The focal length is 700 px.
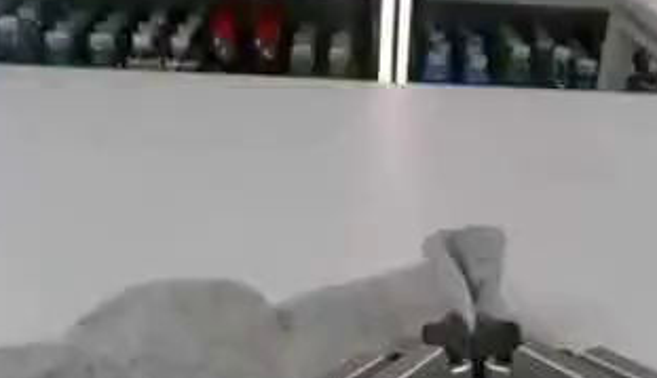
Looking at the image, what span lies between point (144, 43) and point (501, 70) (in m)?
0.661

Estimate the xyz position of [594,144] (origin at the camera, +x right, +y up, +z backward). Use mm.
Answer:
(189, 32, -473)

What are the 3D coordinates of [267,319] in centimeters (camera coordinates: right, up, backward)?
(-2.3, -5.1, -28.4)

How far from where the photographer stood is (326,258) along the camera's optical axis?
0.349 metres

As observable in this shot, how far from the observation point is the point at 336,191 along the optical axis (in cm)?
40.8

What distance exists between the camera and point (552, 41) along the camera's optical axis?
1.362m

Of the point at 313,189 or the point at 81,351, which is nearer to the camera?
the point at 81,351

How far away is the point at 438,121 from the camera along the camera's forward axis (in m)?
0.504

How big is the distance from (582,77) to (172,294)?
1183 mm

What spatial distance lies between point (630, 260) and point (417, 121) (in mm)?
201

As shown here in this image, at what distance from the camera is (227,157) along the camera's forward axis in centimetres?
44.4

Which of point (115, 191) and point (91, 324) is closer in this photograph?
point (91, 324)

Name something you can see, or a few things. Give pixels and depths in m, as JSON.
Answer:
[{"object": "shirt", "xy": [172, 355], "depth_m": 0.276}]

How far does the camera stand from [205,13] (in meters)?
1.475

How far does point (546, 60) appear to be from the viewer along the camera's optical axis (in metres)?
1.307

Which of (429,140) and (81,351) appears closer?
(81,351)

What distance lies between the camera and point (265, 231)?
0.371m

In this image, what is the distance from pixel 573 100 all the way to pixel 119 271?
37.5 centimetres
